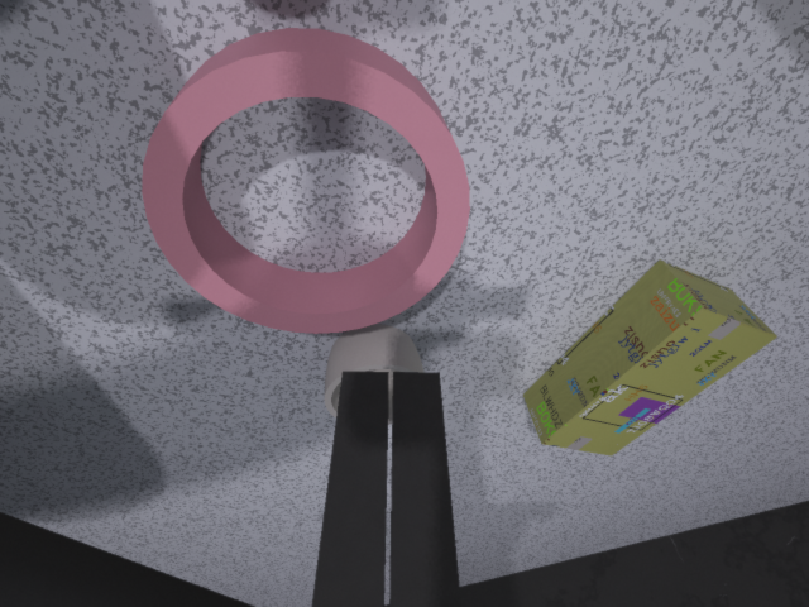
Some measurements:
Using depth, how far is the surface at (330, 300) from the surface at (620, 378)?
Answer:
13.3 cm
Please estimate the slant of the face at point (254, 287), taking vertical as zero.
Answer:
0 degrees
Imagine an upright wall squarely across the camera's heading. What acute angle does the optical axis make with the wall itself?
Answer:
43 degrees
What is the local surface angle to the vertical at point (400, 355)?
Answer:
2 degrees
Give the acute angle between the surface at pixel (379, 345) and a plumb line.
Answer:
4 degrees
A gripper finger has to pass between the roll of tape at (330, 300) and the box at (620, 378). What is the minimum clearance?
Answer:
10.0 cm
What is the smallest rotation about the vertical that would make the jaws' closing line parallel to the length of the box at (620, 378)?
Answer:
66 degrees
